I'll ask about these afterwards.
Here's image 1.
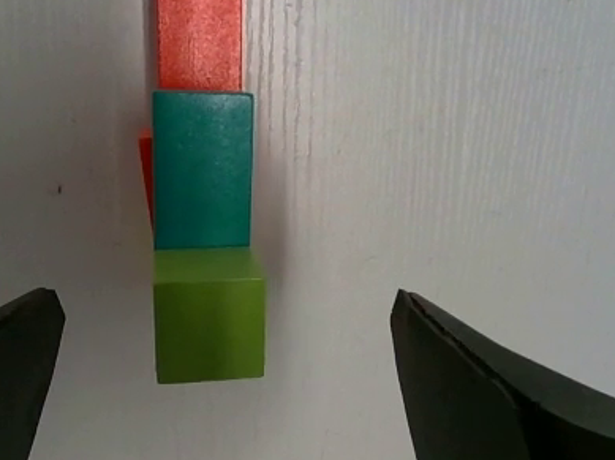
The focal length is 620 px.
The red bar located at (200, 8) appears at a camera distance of 179 millimeters.
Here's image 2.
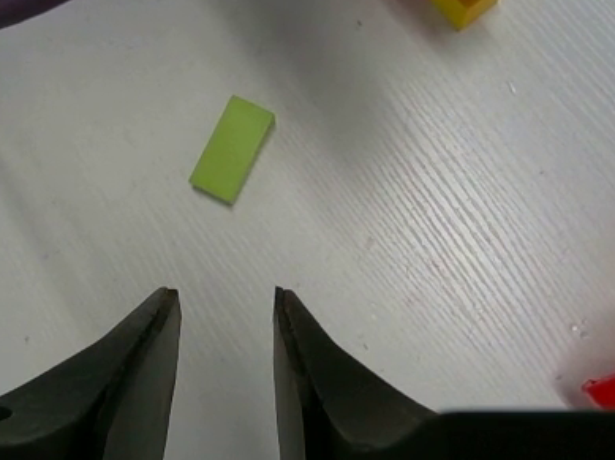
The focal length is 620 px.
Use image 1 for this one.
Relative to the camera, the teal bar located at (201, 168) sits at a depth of 153 millimeters.
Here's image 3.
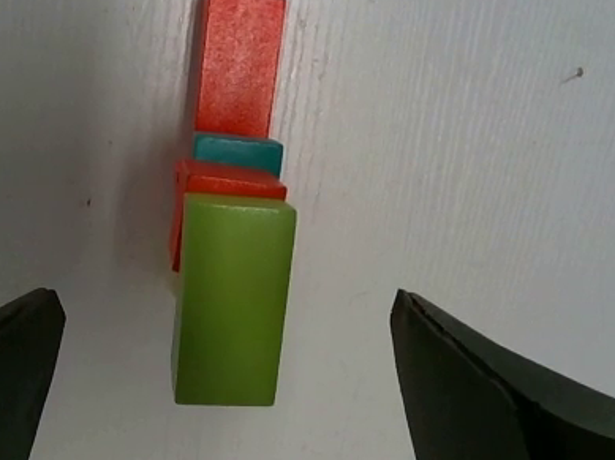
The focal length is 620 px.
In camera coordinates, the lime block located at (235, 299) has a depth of 142 millimeters.
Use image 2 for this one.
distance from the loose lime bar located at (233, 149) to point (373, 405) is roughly 245 millimeters
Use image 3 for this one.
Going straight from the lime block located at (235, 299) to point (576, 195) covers 189 millimeters.
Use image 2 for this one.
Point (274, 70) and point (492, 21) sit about 112 millimeters from each other.
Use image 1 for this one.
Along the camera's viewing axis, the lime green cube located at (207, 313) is 137 millimeters out.
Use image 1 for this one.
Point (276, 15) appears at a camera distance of 207 millimeters.
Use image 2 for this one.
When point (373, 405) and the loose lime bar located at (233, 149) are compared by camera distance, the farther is the loose lime bar located at (233, 149).
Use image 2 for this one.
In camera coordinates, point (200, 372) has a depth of 312 millimeters.
